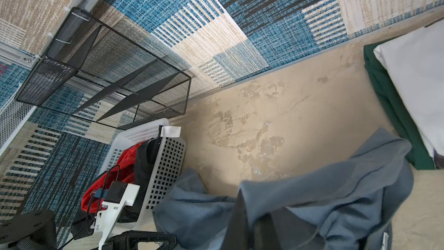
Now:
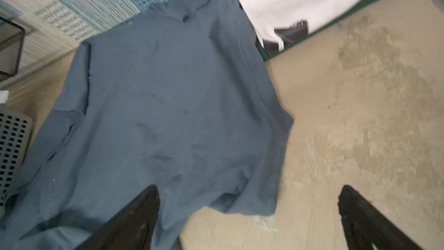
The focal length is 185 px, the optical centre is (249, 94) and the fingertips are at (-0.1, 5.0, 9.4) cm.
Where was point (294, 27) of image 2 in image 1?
out of view
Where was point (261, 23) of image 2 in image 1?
[436, 133]
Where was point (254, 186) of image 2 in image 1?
out of view
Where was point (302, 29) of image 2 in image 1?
out of view
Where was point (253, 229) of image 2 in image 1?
out of view
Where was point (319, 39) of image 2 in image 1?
out of view
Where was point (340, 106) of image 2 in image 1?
out of view
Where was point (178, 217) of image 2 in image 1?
out of view
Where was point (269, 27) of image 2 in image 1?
out of view
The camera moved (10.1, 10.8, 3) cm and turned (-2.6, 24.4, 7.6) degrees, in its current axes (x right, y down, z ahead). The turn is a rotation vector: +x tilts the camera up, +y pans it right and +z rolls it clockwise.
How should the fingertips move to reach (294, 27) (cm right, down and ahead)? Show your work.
Same point in image 1: out of view, so can't triangulate
Depth by eye ≈ 26.7 cm
Right of the camera ≈ 6.4 cm
Down from the camera ≈ -9.2 cm
From the fingertips = (right, down, depth) − fingertips = (6.4, -9.2, 26.7) − (-0.1, 5.0, 9.4) = (6.5, -14.2, 17.3) cm
Between the fingers? no
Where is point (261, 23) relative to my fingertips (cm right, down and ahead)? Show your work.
Same point in image 1: (436, 133)
Lens distortion: small, but non-square pixels can throw off triangulation
Depth by eye ≈ 28.1 cm
Right of the camera ≈ 1.8 cm
Down from the camera ≈ -10.1 cm
From the fingertips = (right, down, depth) − fingertips = (1.8, -10.1, 28.1) − (-0.1, 5.0, 9.4) = (1.9, -15.1, 18.7) cm
Between the fingers? no
